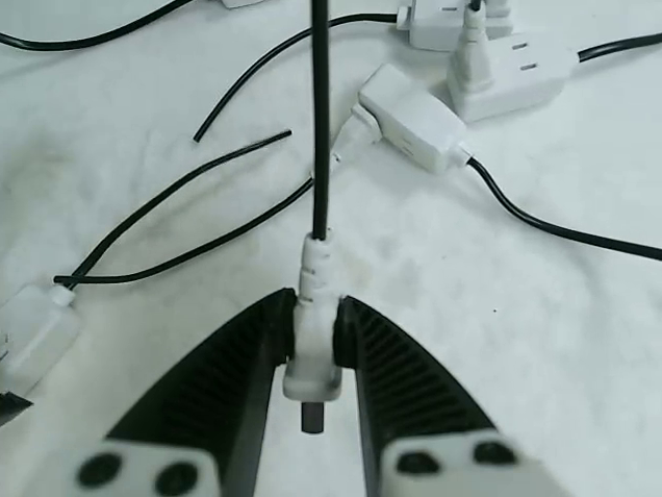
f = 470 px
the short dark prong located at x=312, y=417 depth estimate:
13.9 cm.
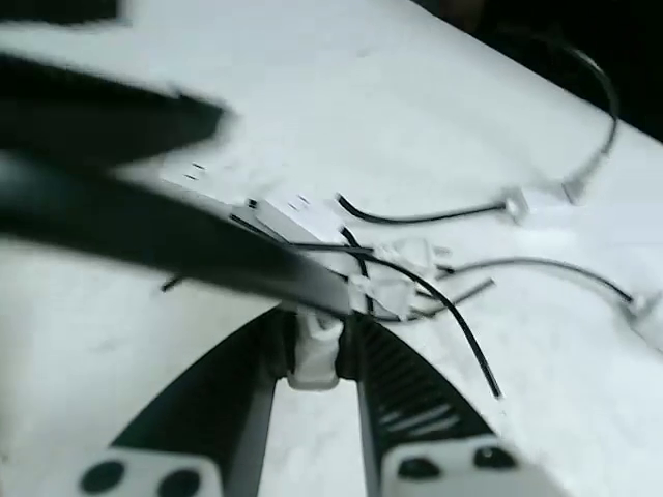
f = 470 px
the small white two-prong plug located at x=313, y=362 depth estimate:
12.3 cm.
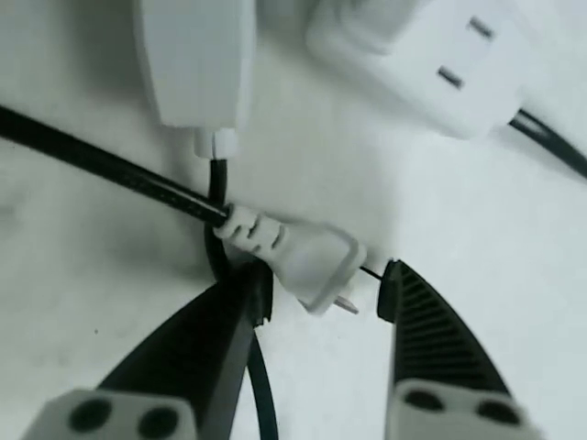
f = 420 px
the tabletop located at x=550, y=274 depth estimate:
14.8 cm.
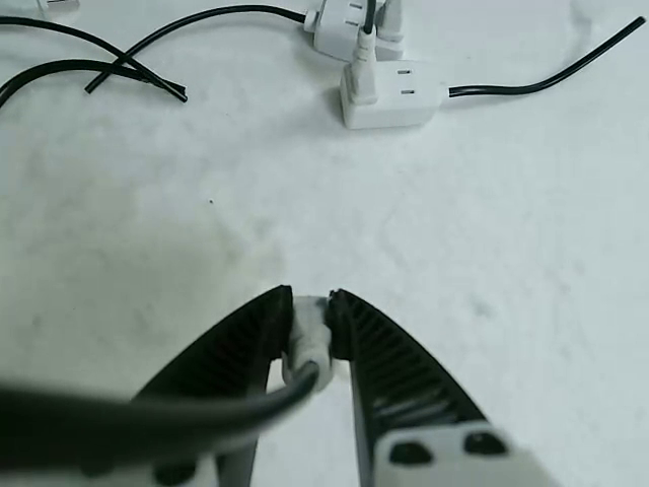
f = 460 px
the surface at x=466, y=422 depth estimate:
8.3 cm.
